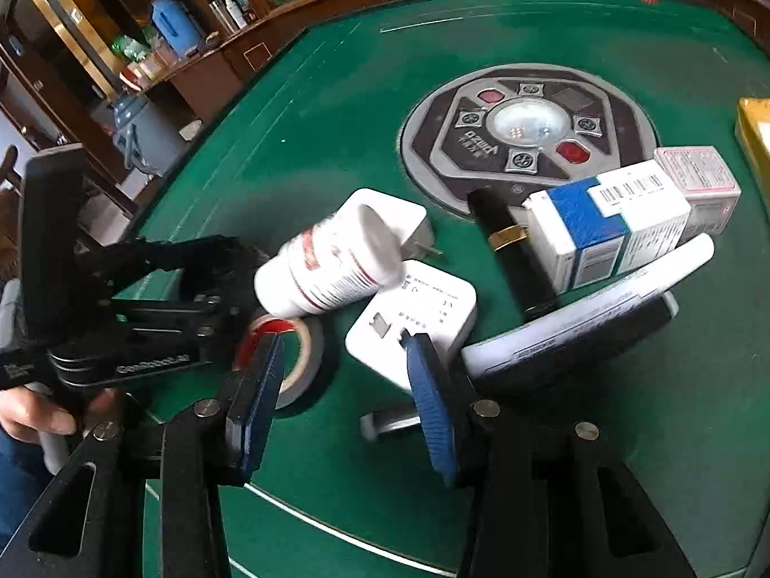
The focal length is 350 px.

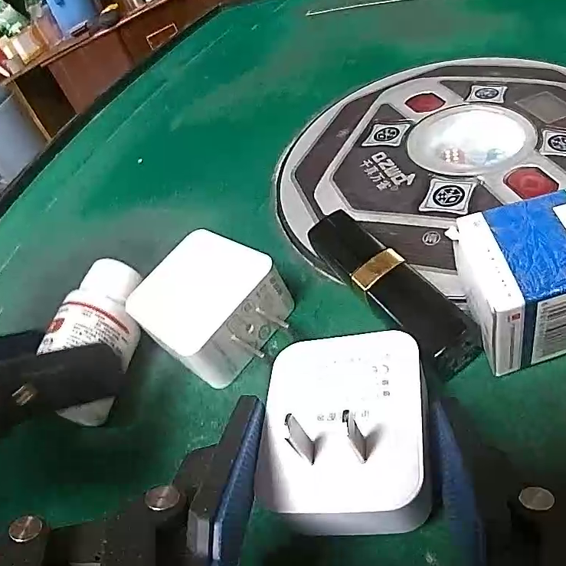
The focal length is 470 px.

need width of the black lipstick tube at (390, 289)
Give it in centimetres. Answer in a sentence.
Width-wise, the black lipstick tube at (390, 289) comes in at 1.6 cm.
